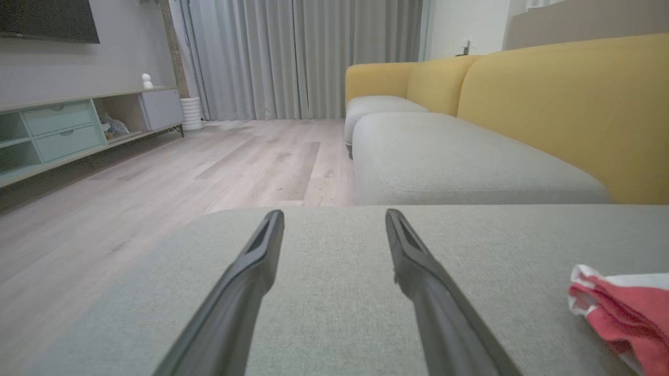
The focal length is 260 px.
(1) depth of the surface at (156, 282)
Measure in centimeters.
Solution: Roughly 28.0 centimeters from the viewpoint.
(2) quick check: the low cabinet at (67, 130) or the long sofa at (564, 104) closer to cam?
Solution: The long sofa.
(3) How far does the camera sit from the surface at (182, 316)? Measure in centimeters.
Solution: The depth is 23.1 centimeters.
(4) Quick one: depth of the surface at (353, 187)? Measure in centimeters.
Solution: Estimated at 140.3 centimeters.
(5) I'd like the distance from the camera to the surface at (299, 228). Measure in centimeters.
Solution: Maybe 36.0 centimeters.
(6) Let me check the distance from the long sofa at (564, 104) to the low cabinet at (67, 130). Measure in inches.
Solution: Somewhere around 96.1 inches.
